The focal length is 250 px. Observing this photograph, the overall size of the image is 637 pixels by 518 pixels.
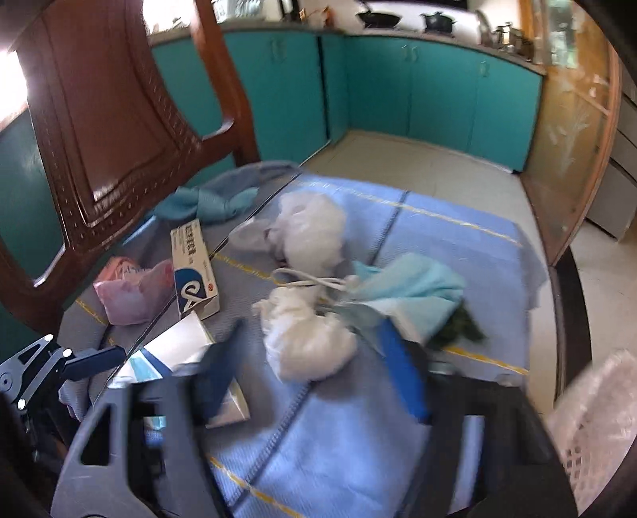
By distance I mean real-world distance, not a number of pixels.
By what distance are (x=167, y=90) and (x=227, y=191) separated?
164 mm

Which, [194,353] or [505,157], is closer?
[194,353]

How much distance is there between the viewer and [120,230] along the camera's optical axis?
0.201 metres

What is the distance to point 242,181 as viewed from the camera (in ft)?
1.049

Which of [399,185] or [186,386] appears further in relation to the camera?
[399,185]

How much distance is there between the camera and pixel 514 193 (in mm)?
1030

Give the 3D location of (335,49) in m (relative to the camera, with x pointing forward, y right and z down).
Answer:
(1.041, 0.115, -1.218)

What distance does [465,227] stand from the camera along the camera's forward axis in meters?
0.241

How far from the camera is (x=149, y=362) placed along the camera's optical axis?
0.429 feet

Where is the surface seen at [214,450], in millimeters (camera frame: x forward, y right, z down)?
(120, -71, 133)

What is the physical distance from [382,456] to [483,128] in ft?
5.478

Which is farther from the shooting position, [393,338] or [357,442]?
[357,442]

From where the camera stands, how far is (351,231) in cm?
25.7

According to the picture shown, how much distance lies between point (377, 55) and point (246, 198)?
148.6cm

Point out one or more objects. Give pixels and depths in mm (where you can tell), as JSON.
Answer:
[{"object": "crumpled white tissue wad", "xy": [311, 343], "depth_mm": 134}, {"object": "light blue face mask", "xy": [406, 291], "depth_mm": 146}, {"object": "white mesh basket", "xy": [597, 422]}]

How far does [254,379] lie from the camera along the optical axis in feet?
0.523

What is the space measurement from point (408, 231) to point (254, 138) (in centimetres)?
26.7

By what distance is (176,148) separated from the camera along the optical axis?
0.791 ft
